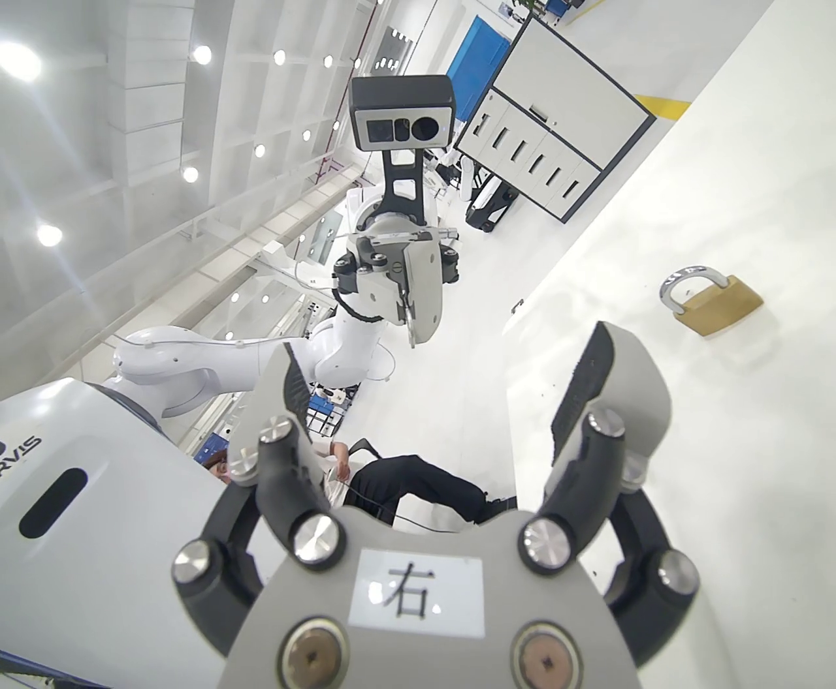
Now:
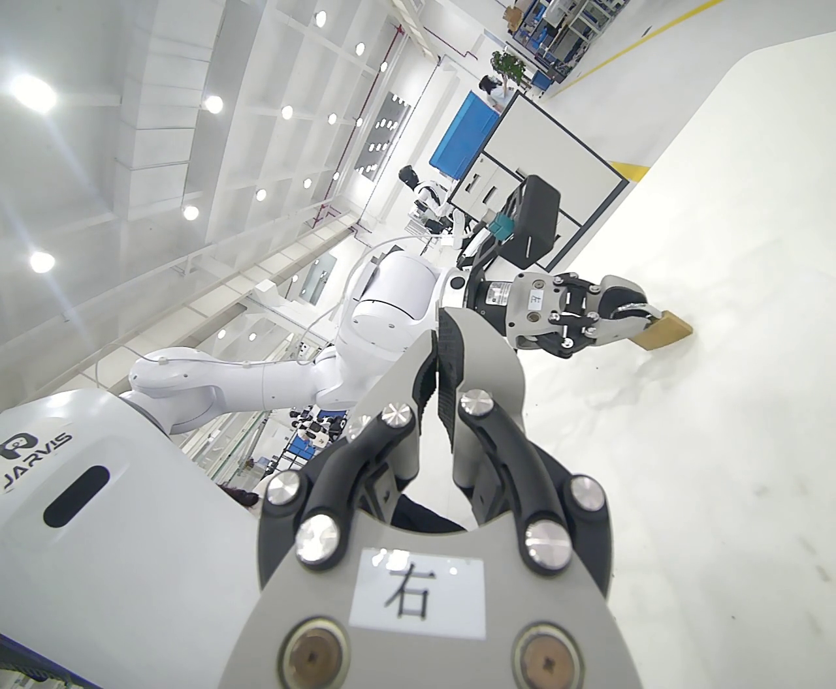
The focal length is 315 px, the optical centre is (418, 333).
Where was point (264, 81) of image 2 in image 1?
[252, 23]
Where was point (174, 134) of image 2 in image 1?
[165, 91]
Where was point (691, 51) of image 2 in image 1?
out of view
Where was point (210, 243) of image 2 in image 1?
[213, 205]
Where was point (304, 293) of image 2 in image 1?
[313, 253]
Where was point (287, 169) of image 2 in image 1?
[285, 121]
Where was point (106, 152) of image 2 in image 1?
[95, 116]
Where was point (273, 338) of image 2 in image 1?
[286, 300]
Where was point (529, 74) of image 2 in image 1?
[542, 0]
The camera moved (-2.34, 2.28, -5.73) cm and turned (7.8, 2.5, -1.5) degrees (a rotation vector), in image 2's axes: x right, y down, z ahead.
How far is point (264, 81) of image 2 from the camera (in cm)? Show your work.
Same point in image 1: (252, 23)
Lens distortion: too large to triangulate
Estimated depth ≈ 325.7 cm
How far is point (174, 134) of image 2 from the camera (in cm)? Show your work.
Same point in image 1: (165, 91)
Lens distortion: too large to triangulate
Estimated depth ≈ 278.0 cm
